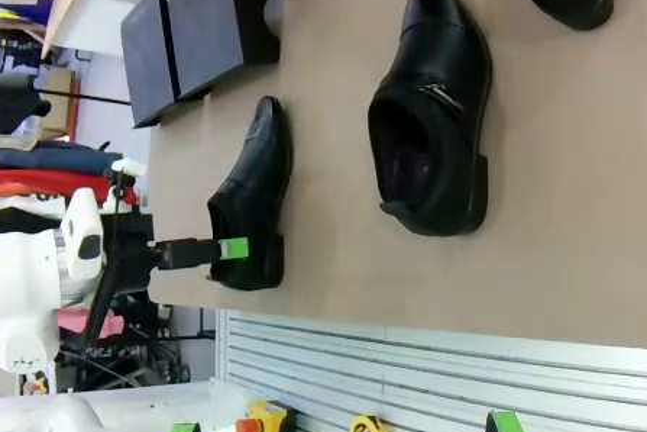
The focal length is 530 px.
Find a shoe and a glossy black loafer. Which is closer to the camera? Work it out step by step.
Shoe: at (427, 108), depth: about 42.8 cm
Glossy black loafer: at (243, 209), depth: about 67.2 cm
Comparison: 42.8 < 67.2
Closer to the camera: shoe
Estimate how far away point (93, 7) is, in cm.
282.9
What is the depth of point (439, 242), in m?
0.524
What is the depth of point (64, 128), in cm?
515.6
